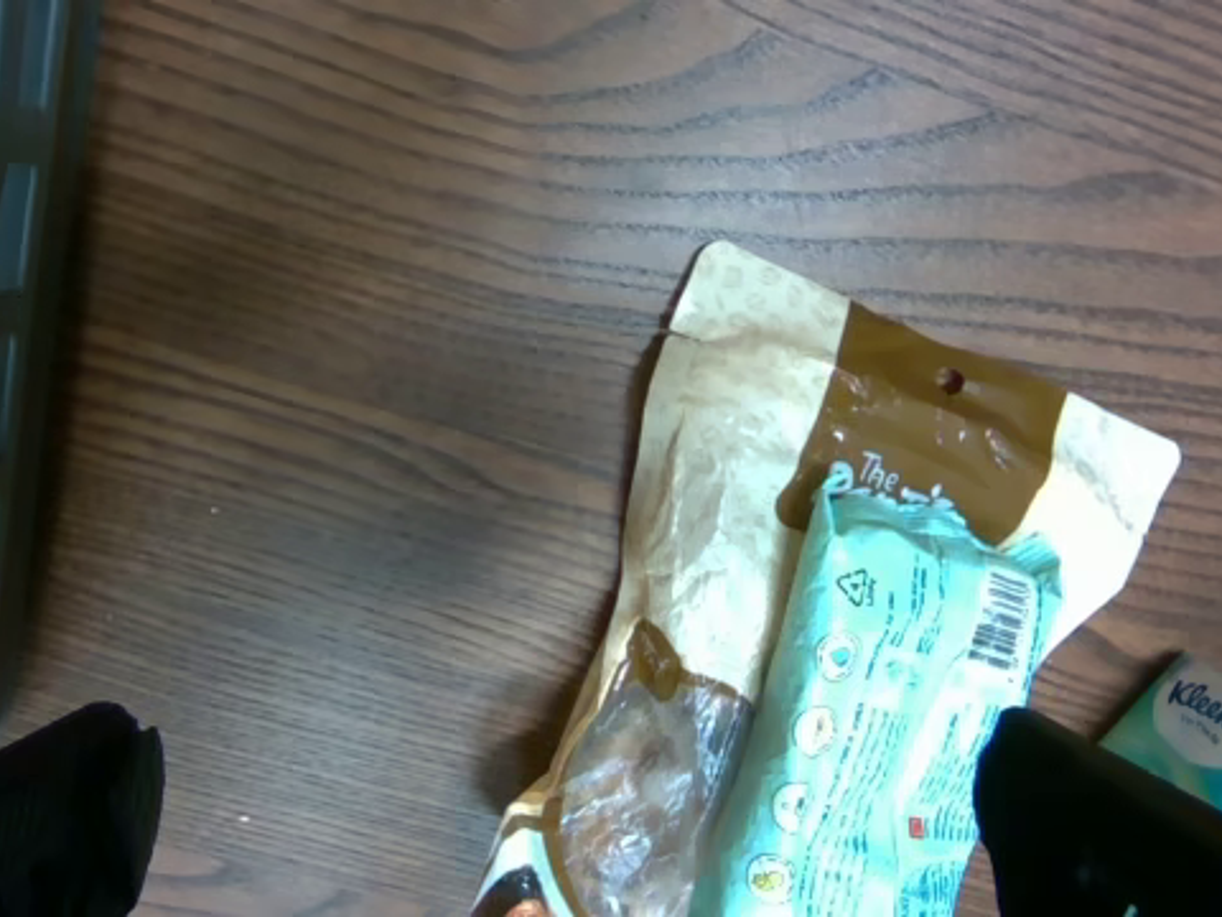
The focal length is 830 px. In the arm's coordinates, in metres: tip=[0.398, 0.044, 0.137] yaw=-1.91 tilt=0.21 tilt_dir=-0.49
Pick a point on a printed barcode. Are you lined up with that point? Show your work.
Printed barcode: at (1006, 612)
Going straight down, the gripper lands at: (523, 452)
Error right in the image ≈ 0.126 m
Error up in the image ≈ -0.034 m
Image right, in the arm's axes = (cos(yaw), sin(yaw)) = (cos(-1.91), sin(-1.91)) = (-0.333, -0.943)
Image up, in the arm's axes = (-sin(yaw), cos(yaw)) = (0.943, -0.333)
Move = error right × image right + error up × image up = 0.126 × (-0.333, -0.943) + (-0.034) × (0.943, -0.333) = (-0.074, -0.107) m
Target = tip + move = (0.398, 0.044) + (-0.074, -0.107) = (0.324, -0.063) m
Length of the move = √((-0.074)² + (-0.107)²) = 0.130 m
Lined up (within 0.02 m)? 0.130 ≥ 0.02, so no
